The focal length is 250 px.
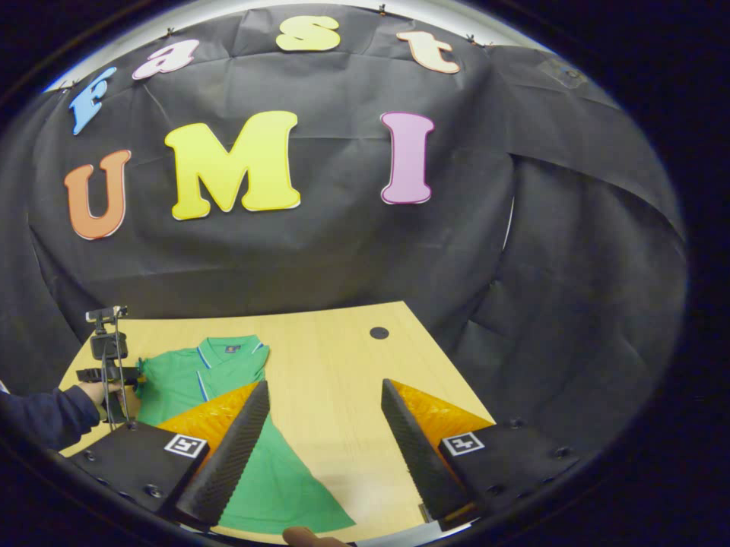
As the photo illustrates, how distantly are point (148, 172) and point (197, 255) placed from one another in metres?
0.32

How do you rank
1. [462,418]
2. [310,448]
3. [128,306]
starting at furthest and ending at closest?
[128,306] → [310,448] → [462,418]

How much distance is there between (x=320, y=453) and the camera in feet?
1.01

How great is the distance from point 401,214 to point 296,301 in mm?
430

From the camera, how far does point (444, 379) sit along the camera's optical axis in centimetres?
50.7

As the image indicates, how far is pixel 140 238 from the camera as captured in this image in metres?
0.46

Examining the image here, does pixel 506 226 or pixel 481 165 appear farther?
pixel 506 226

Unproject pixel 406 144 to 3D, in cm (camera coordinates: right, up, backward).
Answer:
(13.1, 40.3, -58.0)

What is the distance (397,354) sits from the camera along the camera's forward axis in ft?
1.95

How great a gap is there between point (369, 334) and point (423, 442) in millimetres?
602

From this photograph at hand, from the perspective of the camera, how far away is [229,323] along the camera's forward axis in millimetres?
641

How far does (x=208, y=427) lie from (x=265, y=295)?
64.9cm

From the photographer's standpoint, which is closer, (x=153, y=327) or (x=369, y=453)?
(x=369, y=453)

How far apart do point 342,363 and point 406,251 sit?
16.41 inches

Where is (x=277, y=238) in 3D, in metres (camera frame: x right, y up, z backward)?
(-0.230, 0.108, -0.605)

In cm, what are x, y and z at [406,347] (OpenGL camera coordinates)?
(11.7, -22.3, -62.0)

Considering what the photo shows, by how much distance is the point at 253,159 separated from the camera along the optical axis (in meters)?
0.49

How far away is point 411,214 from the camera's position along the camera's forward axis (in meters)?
0.69

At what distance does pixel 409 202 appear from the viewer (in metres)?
0.66

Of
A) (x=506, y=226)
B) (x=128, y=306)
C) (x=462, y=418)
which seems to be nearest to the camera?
(x=462, y=418)

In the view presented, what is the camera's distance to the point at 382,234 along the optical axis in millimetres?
691

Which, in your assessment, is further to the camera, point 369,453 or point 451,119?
point 451,119

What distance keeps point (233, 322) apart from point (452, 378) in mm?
646
